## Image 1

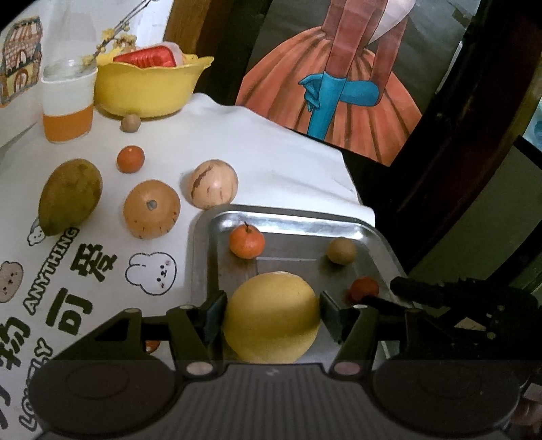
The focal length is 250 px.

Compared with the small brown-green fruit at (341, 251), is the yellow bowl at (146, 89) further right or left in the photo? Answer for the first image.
left

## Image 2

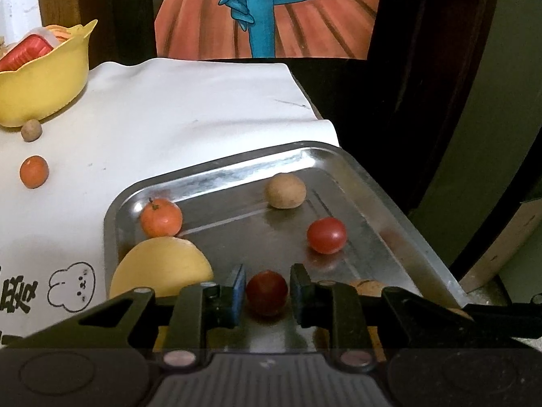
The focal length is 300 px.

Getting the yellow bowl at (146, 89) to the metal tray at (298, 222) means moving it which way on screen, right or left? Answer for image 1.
right

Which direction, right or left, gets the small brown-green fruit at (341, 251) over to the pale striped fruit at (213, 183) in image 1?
left

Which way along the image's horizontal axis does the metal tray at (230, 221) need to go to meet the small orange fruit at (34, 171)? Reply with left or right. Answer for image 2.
left

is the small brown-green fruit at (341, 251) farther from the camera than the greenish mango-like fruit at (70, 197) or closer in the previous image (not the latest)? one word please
farther

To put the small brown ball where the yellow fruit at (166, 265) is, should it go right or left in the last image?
left

